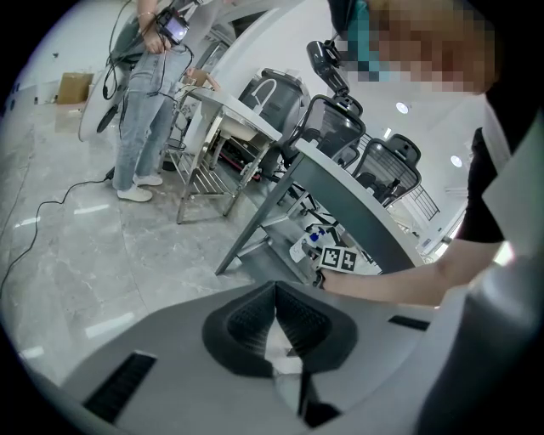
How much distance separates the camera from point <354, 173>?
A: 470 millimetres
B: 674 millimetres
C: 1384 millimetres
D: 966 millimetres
D
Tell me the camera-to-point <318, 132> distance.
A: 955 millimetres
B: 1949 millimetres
A
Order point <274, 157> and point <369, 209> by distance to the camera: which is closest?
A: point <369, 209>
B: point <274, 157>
A
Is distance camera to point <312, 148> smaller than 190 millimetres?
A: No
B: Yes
A
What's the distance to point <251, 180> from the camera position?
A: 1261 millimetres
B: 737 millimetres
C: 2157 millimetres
A
